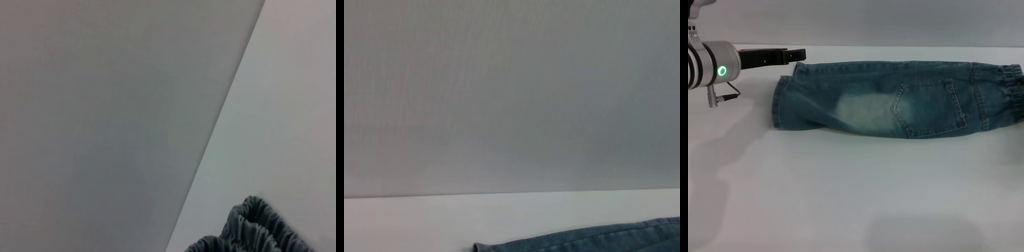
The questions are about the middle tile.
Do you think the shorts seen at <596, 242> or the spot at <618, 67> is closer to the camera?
The spot at <618, 67>
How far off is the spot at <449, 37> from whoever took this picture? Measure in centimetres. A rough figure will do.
24 cm
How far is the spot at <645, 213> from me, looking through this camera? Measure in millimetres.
428 mm
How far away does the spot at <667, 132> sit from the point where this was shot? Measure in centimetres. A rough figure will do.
39 cm
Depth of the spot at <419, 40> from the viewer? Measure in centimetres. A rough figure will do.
23 cm
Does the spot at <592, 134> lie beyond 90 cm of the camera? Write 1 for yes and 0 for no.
0
